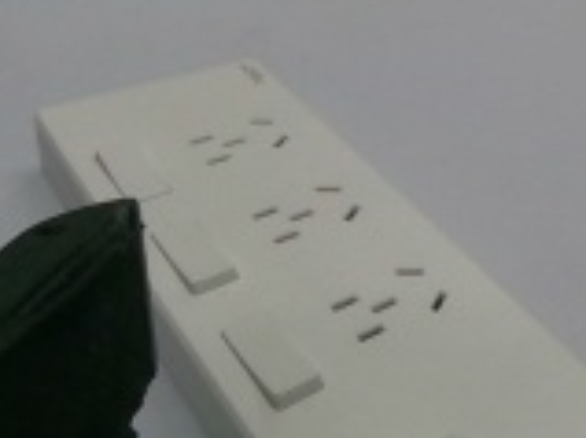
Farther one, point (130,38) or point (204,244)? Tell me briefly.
Farther: point (130,38)
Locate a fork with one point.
The camera can't see the fork from here.
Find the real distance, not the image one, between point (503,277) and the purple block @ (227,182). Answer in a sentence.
There isn't a purple block in this view.
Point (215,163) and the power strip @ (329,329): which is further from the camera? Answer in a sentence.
Point (215,163) is further.
